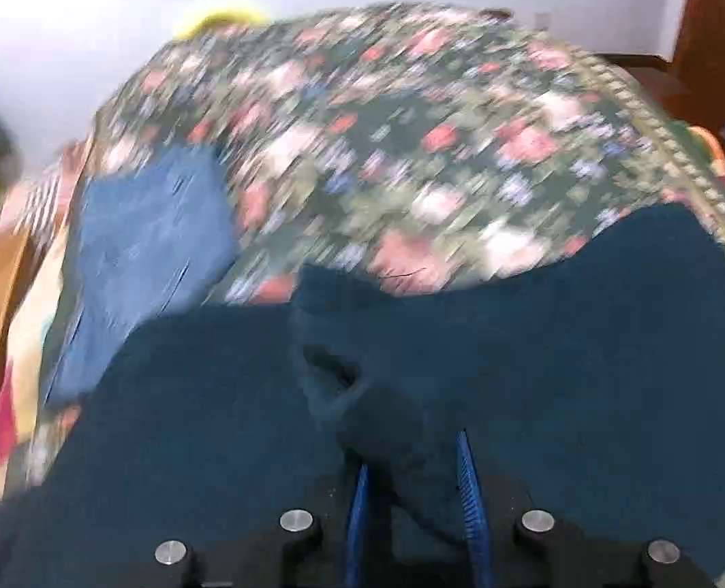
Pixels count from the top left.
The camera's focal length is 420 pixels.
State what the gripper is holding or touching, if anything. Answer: The gripper appears to be pinching a bunched-up piece of dark blue fabric.
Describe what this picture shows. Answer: A gripper is at a dark blue cloth on a bed with a floral cover, with a lighter blue piece of fabric lying to the left.
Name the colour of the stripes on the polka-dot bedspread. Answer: The bedspread is floral, not polka-dot.
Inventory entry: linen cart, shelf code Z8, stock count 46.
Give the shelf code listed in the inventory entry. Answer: The shelf code listed is Z8.
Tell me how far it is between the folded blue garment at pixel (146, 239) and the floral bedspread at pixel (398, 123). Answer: approximately 28.2cm
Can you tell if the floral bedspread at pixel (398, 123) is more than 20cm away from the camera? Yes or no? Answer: yes
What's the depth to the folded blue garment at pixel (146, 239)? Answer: approximately 40.6cm
